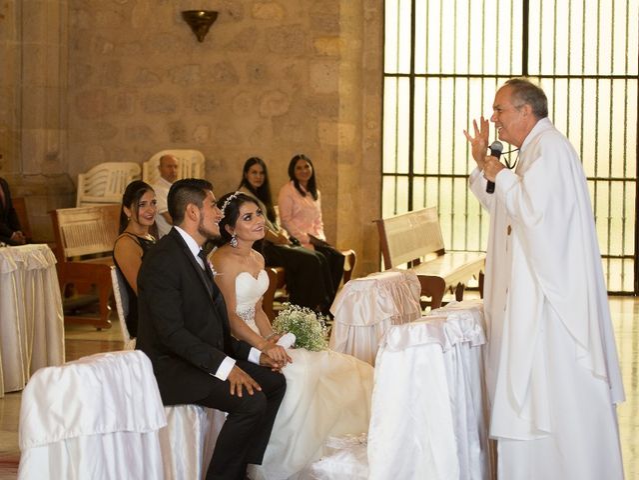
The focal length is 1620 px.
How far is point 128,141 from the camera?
53.3 ft

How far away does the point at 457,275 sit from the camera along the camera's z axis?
13.3m

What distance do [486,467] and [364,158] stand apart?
10.8 meters

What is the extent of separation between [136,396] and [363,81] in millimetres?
11708

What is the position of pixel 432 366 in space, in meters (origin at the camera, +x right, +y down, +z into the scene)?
(0.42, 0.46, 5.94)

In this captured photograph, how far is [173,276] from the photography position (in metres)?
6.36

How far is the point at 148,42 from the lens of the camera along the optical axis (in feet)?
52.8

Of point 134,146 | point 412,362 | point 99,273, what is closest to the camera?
point 412,362

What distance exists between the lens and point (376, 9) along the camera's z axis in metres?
16.7

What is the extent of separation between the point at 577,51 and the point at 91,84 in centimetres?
497

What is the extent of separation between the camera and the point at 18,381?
9.58 metres

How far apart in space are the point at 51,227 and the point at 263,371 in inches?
332

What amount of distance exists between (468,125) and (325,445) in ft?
33.7

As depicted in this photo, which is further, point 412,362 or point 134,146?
point 134,146

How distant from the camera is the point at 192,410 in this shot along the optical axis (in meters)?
6.52

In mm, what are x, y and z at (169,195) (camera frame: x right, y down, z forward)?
(-630, -186, 6801)

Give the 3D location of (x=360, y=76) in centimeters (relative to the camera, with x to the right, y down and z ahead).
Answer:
(43, -169, 1679)

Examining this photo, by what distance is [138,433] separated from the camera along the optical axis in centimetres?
544

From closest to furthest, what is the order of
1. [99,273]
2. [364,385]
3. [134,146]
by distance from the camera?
[364,385] → [99,273] → [134,146]

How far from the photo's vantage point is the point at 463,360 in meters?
6.23

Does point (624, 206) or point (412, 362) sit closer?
point (412, 362)

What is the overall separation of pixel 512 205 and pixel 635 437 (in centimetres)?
266

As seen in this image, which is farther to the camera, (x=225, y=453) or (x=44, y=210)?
(x=44, y=210)
